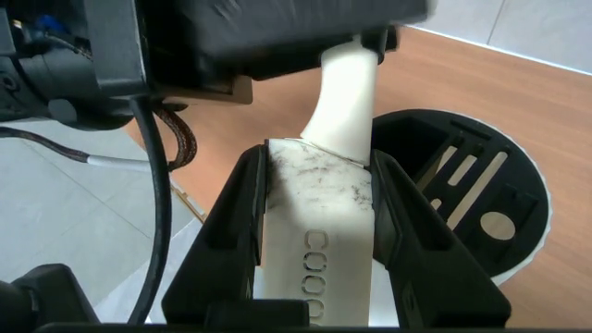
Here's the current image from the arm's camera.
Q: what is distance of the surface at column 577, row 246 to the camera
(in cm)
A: 36.7 centimetres
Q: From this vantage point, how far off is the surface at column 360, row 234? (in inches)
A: 4.6 inches
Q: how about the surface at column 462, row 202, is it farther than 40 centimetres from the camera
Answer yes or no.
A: no
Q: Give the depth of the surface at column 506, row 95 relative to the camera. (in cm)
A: 54.4 centimetres
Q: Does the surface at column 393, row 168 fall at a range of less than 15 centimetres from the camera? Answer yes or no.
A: yes
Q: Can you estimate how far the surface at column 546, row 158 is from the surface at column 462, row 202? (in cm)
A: 35.8 centimetres
